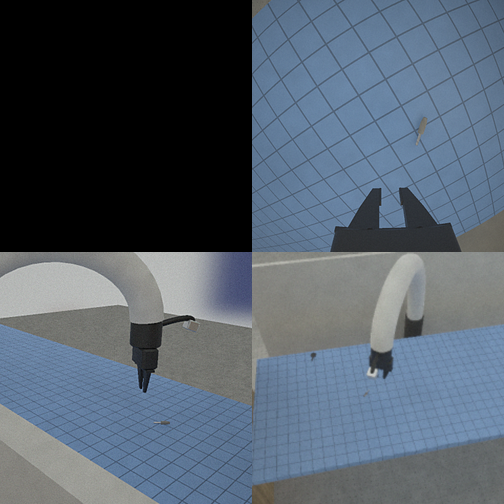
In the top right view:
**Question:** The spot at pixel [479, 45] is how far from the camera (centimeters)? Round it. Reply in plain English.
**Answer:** Relative to the camera, the spot at pixel [479, 45] sits at a depth of 19cm.

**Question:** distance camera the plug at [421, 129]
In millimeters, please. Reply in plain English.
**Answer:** In this image, the depth of the plug at [421, 129] is roughly 219mm.

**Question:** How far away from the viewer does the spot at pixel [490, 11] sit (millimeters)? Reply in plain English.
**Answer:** In this image, the depth of the spot at pixel [490, 11] is roughly 174mm.

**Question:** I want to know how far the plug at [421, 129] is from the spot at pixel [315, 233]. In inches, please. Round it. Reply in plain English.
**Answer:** From the plug at [421, 129] to the spot at pixel [315, 233] it is 12in.

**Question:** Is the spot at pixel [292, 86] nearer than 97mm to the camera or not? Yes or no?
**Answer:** No

